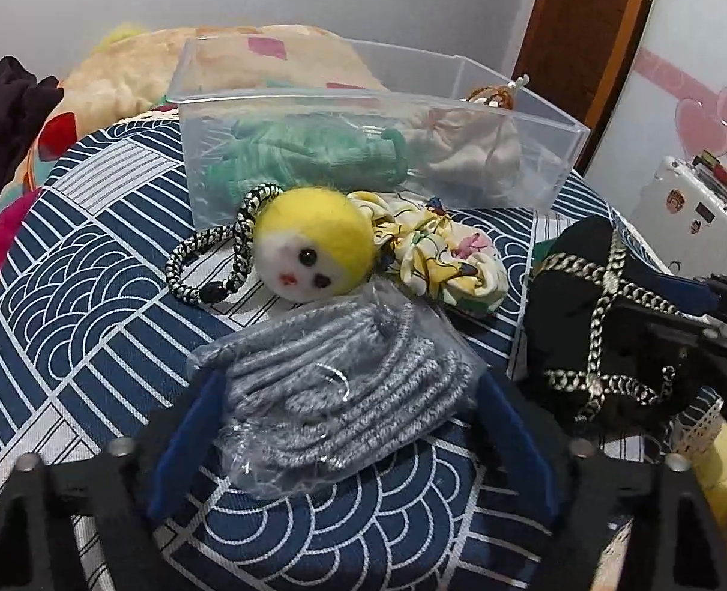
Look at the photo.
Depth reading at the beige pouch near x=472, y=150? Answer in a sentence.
The photo places the beige pouch near x=472, y=150 at a depth of 7.5 in.
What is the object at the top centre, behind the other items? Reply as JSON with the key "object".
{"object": "clear plastic bin"}
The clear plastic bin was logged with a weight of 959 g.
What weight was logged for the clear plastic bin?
The clear plastic bin's logged weight is 959 g.
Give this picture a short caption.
Gripper around a bagged gray bundle
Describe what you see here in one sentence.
My gripper's jaws are on either side of a plastic-wrapped gray knitted or braided bundle on a navy and white patterned cloth, with a yellow and white doll-like ball, a floral scrunchie, a black item with braided cord and a clear bin nearby.
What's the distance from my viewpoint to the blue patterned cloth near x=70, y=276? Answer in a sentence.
The blue patterned cloth near x=70, y=276 has a depth from the camera of 5.2 in.
